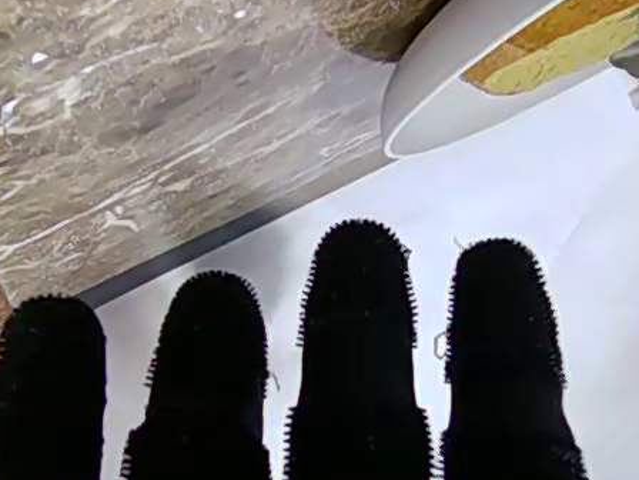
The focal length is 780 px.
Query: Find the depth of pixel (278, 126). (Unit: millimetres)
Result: 391
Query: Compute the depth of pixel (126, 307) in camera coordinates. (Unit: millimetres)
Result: 643
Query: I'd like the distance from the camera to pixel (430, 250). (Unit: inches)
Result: 27.6
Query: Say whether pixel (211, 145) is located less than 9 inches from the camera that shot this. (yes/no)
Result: No.
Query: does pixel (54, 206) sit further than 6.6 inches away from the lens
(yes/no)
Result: Yes.
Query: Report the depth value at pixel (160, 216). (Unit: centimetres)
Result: 45.0
